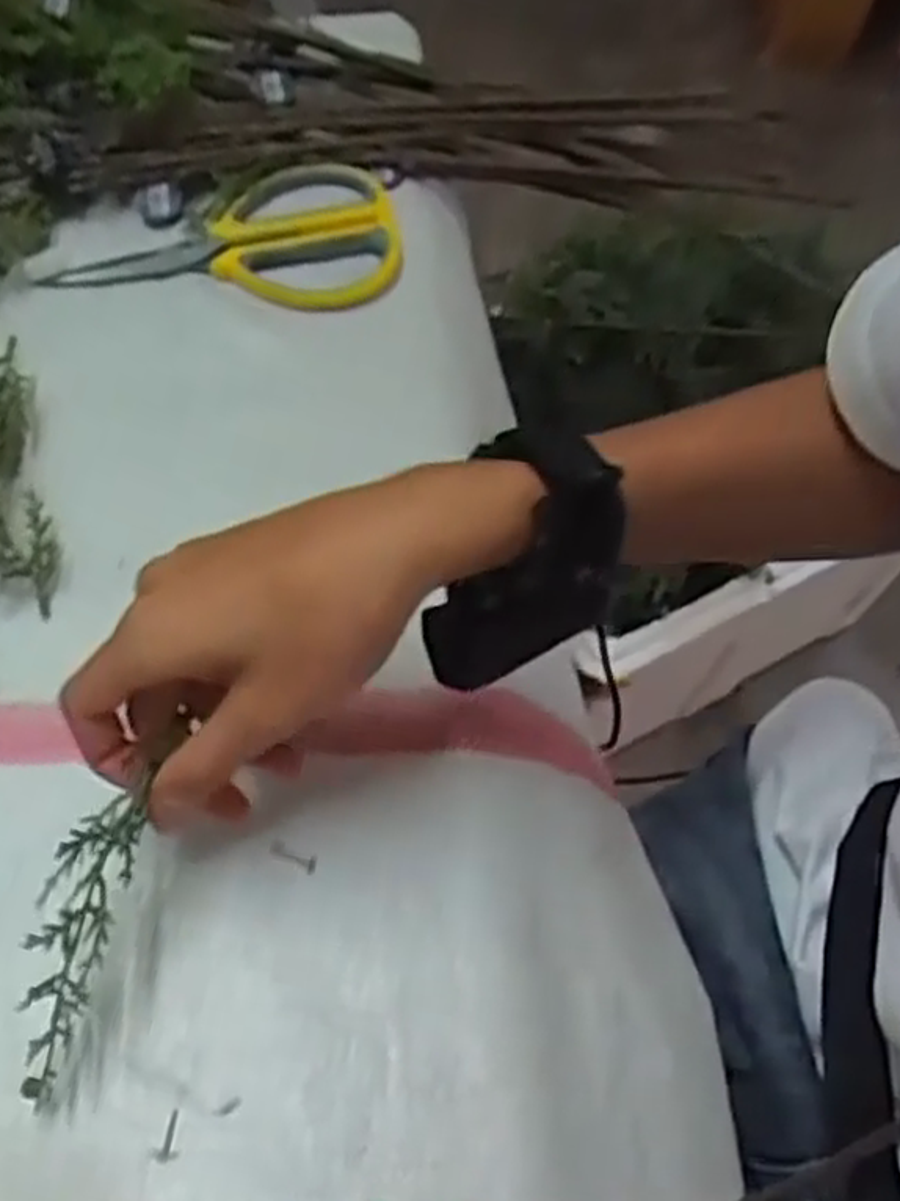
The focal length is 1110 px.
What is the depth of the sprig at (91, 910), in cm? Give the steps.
Edge pixels: (183, 704), (32, 1105)
Actual span across the view ≈ 14.7 cm
Span in pixels = √((183 − 32)² + (1105 − 704)²) = 428 px
Depth = focal length × actual span / span in pixels = 1110 × 14.7 / 428 = 38.1 cm
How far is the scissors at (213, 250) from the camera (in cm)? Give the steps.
Edge pixels: (33, 280), (397, 278)
Actual span across the view ≈ 19.3 cm
Span in pixels = √((397 − 33)² + (280 − 278)²) = 364 px
Depth = focal length × actual span / span in pixels = 1110 × 19.3 / 364 = 58.9 cm
